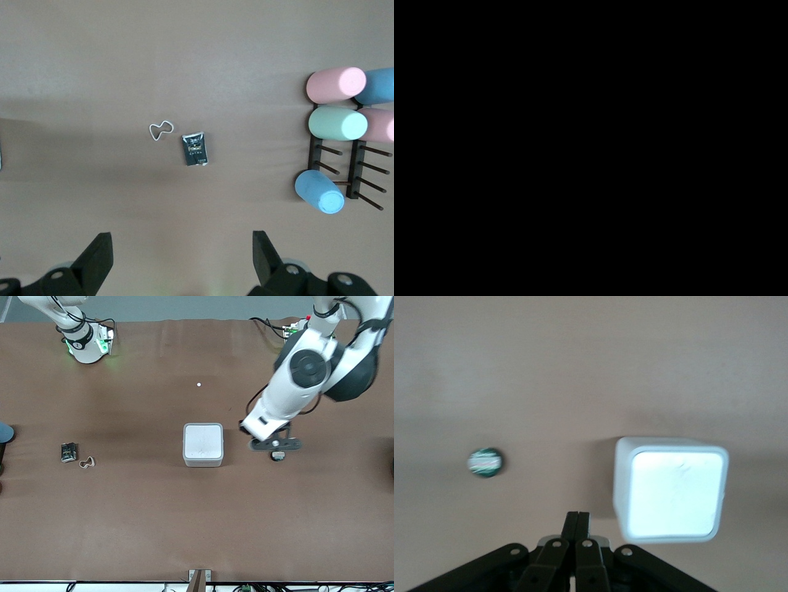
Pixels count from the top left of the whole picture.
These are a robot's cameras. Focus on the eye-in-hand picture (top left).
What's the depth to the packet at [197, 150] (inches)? roughly 22.1 inches
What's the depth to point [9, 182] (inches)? roughly 24.1 inches
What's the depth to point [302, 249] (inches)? roughly 25.1 inches
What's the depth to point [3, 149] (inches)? roughly 23.5 inches
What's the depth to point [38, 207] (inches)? roughly 24.7 inches
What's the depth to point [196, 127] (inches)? roughly 22.8 inches
